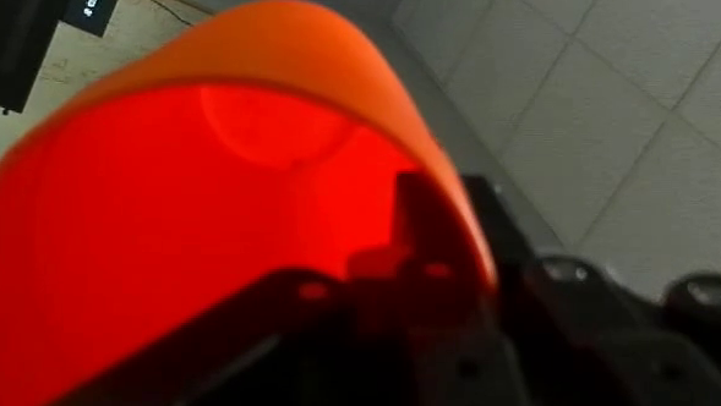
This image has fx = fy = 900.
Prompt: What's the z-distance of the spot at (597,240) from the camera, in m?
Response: 2.361 meters

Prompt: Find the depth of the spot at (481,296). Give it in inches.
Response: 4.9 inches

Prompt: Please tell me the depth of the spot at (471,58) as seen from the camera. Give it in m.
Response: 3.064 meters

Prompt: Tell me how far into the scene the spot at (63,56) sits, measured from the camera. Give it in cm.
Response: 196.9 centimeters

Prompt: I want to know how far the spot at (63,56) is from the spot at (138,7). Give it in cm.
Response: 51.4 centimeters

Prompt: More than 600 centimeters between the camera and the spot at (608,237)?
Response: no

